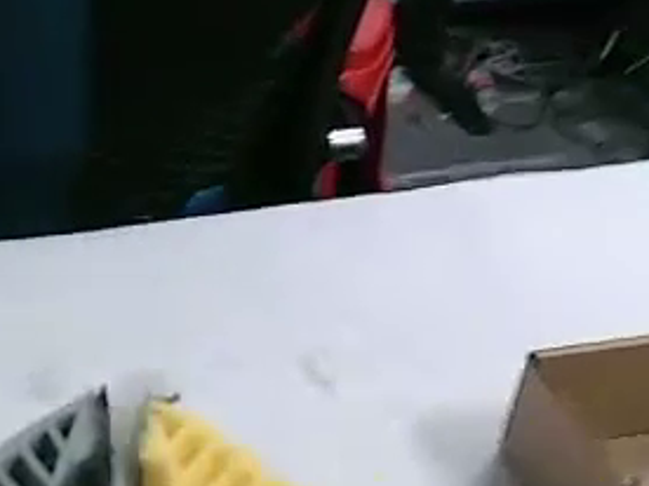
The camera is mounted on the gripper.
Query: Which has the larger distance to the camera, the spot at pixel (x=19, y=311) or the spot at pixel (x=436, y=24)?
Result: The spot at pixel (x=436, y=24)
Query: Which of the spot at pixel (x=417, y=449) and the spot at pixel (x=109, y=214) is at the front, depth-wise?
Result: The spot at pixel (x=417, y=449)
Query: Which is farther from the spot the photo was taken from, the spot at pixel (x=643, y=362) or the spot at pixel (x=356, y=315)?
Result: The spot at pixel (x=356, y=315)
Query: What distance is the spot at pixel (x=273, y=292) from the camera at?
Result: About 18.7 inches
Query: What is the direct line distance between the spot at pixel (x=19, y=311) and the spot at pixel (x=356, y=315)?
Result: About 5.7 inches
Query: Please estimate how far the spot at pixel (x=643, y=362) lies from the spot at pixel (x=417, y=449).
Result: About 3.5 inches
